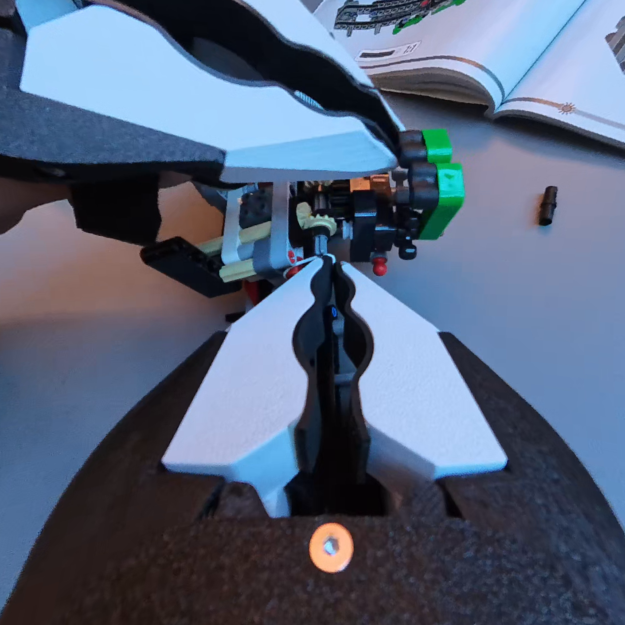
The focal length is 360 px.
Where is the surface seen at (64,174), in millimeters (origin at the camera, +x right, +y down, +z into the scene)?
(-55, -31, 83)

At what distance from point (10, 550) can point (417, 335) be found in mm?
259

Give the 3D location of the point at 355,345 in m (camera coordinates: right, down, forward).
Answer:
(0.013, 0.010, 0.105)

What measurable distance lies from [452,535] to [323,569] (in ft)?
0.061

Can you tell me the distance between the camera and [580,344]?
12.1 cm

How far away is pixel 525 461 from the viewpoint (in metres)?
0.063

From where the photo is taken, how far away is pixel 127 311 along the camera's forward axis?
244mm

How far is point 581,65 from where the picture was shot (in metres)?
0.146

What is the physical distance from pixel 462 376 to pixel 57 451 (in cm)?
24.3

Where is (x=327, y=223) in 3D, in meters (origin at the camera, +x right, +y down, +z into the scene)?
(0.007, -0.034, 0.135)

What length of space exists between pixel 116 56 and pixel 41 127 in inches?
0.89

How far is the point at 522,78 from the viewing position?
6.35 inches

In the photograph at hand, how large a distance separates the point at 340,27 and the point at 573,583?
1.012ft

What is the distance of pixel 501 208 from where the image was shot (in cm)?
15.0

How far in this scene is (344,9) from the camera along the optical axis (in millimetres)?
248

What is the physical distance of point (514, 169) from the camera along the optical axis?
0.504ft

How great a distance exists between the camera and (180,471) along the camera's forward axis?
6.7cm

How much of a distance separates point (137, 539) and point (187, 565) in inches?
0.47
